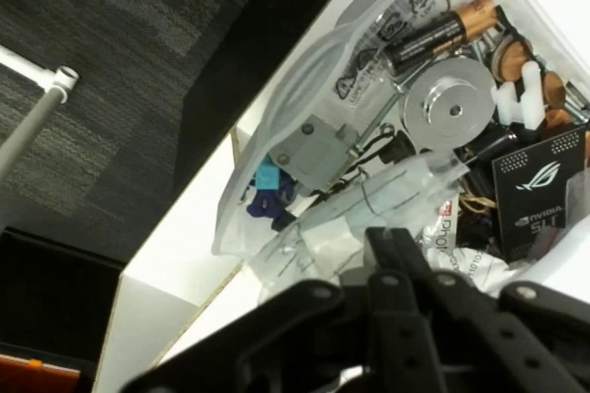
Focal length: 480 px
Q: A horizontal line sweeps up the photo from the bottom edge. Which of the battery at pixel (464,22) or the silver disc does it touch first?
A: The silver disc.
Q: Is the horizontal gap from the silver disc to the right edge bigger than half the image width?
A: No.
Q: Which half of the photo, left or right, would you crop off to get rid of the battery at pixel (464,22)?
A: Right.
